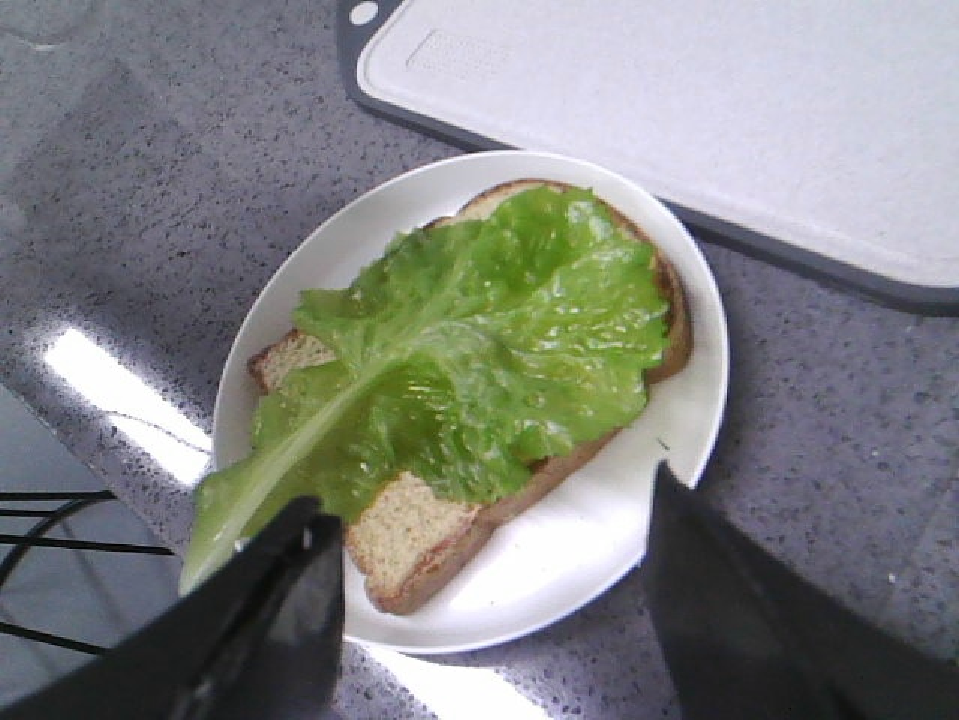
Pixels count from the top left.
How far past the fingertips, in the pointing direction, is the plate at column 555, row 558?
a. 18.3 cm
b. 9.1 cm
b.
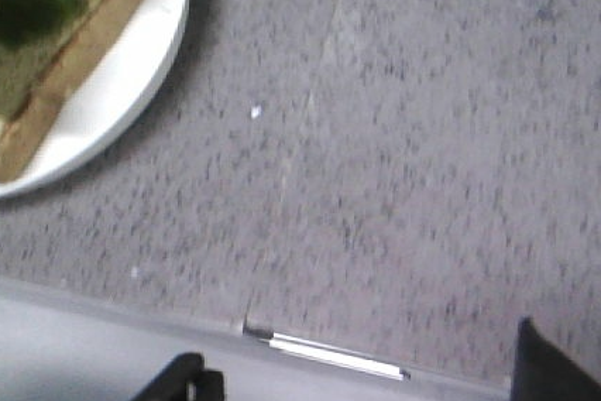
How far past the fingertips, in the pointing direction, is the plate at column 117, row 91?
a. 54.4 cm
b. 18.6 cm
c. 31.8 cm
b.
